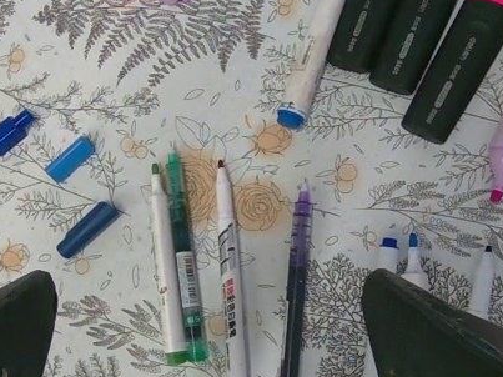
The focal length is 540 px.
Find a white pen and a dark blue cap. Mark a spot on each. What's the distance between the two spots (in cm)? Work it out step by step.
White pen: at (234, 297), depth: about 28.4 cm
Dark blue cap: at (105, 212), depth: about 31.0 cm
Difference in the image plane: about 8.5 cm
Depth difference = 31.0 - 28.4 = 2.6 cm
Total distance = sqrt(difference in the image plane^2 + depth difference^2) = sqrt(8.5^2 + 2.6^2) = 8.9 cm
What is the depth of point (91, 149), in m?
0.33
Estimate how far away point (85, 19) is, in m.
0.35
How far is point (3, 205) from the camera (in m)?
0.34
